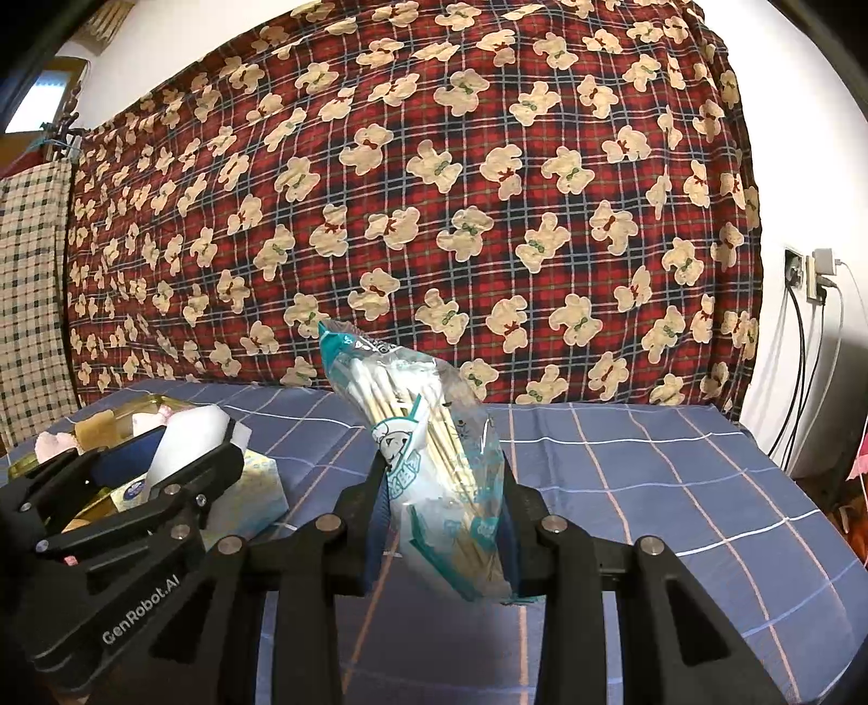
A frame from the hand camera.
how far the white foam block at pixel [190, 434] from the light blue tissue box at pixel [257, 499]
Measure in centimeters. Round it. From the white foam block at pixel [190, 434] to the light blue tissue box at pixel [257, 499] it is 11 cm.
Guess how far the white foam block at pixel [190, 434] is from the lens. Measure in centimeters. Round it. The estimated depth of the white foam block at pixel [190, 434] from the camera is 12 cm.
